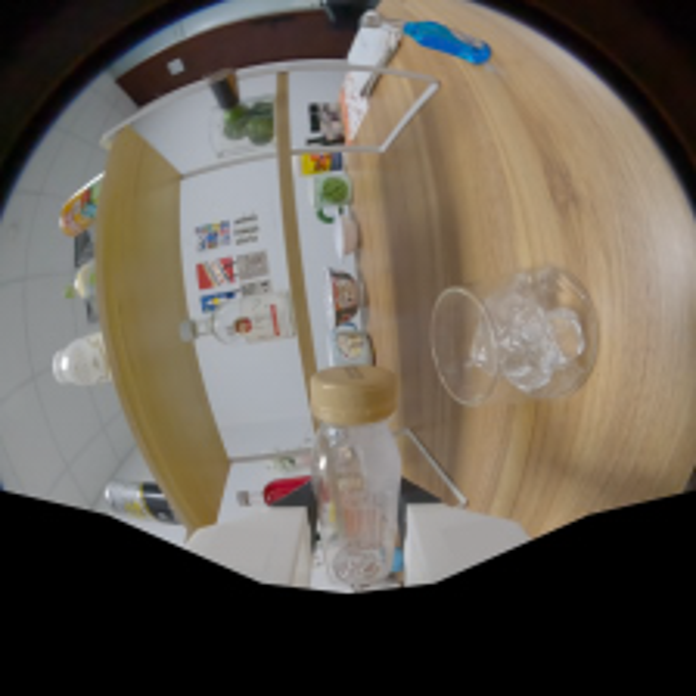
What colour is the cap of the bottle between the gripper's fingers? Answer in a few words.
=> Tan or light brown.
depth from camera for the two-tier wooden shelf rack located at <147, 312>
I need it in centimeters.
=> 22.5 centimeters
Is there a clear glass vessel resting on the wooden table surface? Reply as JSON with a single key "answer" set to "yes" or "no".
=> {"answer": "yes"}
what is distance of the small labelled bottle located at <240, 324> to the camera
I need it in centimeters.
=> 19.2 centimeters
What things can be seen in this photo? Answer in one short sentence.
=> A capped clear bottle in a gripper, a glass with ice-like pieces, a shelf holding bottles and cups, and a blue object on a wooden table.
